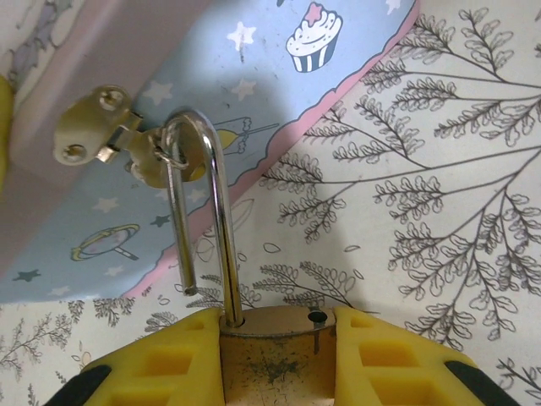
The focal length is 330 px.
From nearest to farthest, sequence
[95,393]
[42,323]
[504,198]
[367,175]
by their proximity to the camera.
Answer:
[95,393] < [504,198] < [367,175] < [42,323]

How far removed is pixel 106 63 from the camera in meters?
0.065

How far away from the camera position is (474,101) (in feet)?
0.301

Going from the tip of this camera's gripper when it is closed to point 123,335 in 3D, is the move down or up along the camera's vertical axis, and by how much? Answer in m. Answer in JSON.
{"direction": "down", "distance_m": 0.026}

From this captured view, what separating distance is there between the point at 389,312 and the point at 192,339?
2.15 inches

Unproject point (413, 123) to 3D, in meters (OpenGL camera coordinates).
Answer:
(0.043, 0.024, -0.100)

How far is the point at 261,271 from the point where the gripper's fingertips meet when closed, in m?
0.028

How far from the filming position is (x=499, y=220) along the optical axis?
0.274ft

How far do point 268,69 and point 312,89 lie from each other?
20 mm

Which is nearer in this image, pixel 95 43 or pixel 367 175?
pixel 95 43

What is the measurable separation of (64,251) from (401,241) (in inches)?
3.96

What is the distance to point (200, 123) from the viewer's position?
7.7 cm

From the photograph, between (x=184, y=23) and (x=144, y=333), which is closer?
(x=184, y=23)

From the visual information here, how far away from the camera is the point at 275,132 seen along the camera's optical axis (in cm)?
11.1

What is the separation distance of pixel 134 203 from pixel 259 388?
0.204 feet

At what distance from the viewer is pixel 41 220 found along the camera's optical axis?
0.277 feet

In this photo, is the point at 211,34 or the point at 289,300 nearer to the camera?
the point at 211,34

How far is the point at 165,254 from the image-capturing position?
131 mm

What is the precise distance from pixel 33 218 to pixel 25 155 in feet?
0.069

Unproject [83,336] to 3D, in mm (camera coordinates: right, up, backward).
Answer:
(-97, -68, -167)

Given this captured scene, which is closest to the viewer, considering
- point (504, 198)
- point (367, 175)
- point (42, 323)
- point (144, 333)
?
point (504, 198)

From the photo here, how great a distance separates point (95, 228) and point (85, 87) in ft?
0.155

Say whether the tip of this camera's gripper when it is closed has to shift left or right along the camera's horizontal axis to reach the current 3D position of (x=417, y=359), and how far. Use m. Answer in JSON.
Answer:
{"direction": "right", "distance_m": 0.030}

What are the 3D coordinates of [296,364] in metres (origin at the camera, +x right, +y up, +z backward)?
(0.006, -0.039, -0.078)

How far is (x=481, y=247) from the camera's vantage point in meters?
0.084

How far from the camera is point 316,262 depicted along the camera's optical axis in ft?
0.353

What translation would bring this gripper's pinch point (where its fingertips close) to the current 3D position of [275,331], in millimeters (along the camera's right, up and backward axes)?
(-1, 5, 14)
